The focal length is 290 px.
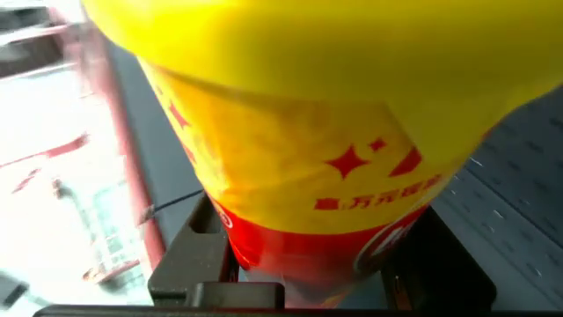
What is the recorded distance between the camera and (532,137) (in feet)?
0.777

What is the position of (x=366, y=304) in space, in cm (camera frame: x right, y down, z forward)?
(7.7, 12.7, 25.5)

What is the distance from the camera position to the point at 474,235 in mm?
301

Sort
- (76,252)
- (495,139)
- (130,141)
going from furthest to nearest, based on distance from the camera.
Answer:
1. (76,252)
2. (130,141)
3. (495,139)

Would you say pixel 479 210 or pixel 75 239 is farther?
pixel 75 239

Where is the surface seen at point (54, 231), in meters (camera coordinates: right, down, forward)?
(-0.929, 0.288, 1.177)

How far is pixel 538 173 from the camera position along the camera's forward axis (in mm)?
239

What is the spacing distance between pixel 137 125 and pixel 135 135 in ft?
0.060

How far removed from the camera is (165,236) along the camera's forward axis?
0.912ft

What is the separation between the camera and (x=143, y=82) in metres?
0.436

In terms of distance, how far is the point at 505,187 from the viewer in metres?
0.267

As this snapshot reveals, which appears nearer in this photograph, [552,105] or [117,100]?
[552,105]

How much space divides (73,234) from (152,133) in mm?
1099

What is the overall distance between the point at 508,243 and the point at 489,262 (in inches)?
1.02

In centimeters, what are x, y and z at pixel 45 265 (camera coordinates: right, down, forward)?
(-90.0, 40.0, 110.1)

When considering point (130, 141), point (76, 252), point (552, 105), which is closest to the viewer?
point (552, 105)

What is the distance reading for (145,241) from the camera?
0.282 m

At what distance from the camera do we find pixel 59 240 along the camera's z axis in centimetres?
115.5

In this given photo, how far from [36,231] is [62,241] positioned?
133 mm

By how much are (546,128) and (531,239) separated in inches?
4.13

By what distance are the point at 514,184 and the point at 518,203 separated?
0.019 meters

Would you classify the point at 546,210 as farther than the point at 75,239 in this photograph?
No

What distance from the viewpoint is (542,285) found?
0.267 m
